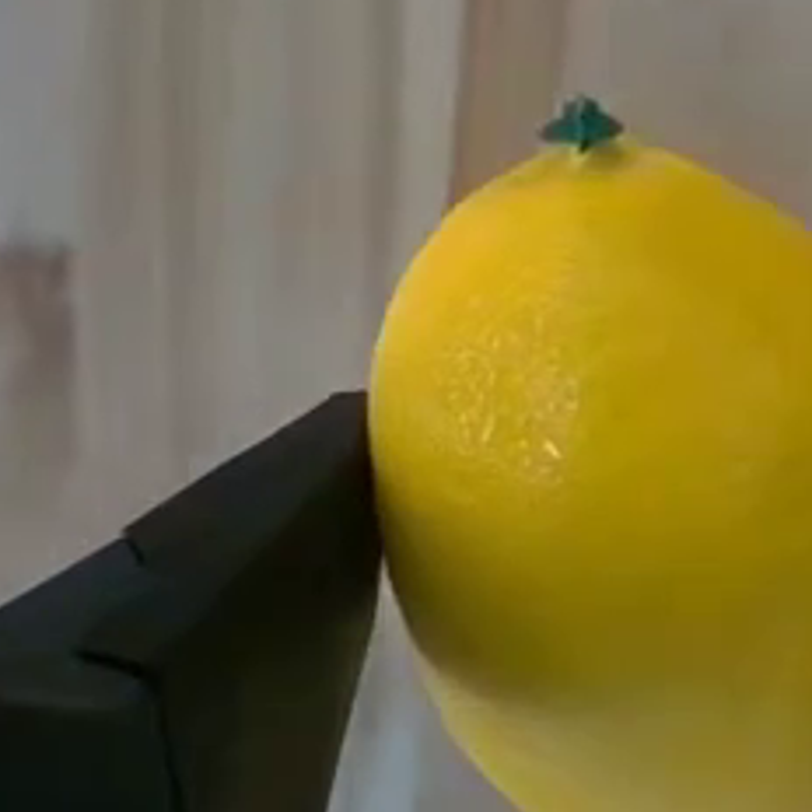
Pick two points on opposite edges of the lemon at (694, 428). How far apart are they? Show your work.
True size: about 5.2 cm
Opposite edges: (496, 781), (805, 232)
Size in the image = sqrt((805 - 496)^2 + (781 - 232)^2) = 630 px
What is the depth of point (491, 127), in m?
0.130
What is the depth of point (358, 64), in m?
0.126
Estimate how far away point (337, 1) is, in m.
0.124
